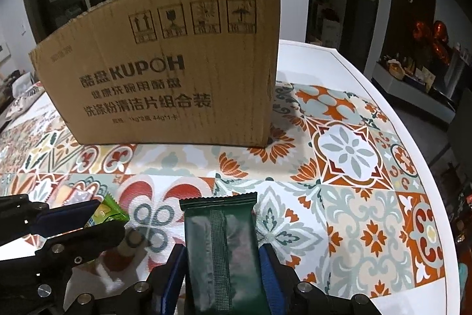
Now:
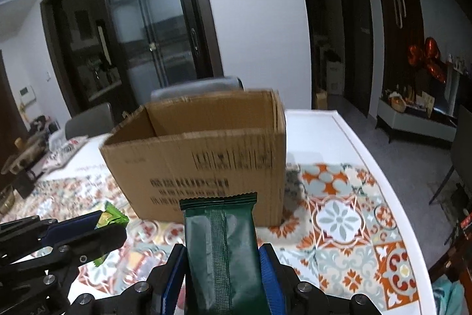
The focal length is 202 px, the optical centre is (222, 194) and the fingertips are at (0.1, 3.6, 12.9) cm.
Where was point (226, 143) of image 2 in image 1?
out of view
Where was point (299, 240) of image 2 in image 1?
[296, 168]
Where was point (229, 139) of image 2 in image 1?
out of view
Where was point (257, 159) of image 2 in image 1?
[230, 13]
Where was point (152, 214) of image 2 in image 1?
[91, 135]
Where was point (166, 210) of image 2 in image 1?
[106, 127]
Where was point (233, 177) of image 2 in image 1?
[191, 50]
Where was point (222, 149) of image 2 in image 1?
[173, 2]
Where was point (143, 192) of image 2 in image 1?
[76, 102]
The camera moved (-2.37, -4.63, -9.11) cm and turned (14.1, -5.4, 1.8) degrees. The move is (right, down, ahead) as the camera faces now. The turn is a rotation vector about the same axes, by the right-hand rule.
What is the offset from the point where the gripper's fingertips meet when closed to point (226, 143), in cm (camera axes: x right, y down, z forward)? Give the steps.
Same point in image 1: out of view, so can't triangulate
Estimated depth ≈ 19.0 cm
Right of the camera = (x - centre x) * depth / focal length = (226 - 222) * 19.0 / 202 = 0.4 cm
Down from the camera = (y - centre y) * depth / focal length = (143 - 194) * 19.0 / 202 = -4.8 cm
Offset = (right, down, depth) - fingertips = (0.4, -4.8, 19.0) - (0.1, 3.6, 12.9) = (0.3, -8.4, 6.1) cm
Between the fingers? no
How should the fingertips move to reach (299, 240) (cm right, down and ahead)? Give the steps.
Same point in image 1: (296, 168)
Lens distortion: too large to triangulate
Estimated depth ≈ 25.5 cm
Right of the camera ≈ 10.5 cm
Down from the camera ≈ 6.2 cm
Offset = (right, down, depth) - fingertips = (10.5, 6.2, 25.5) - (0.1, 3.6, 12.9) = (10.4, 2.6, 12.6) cm
Between the fingers? no
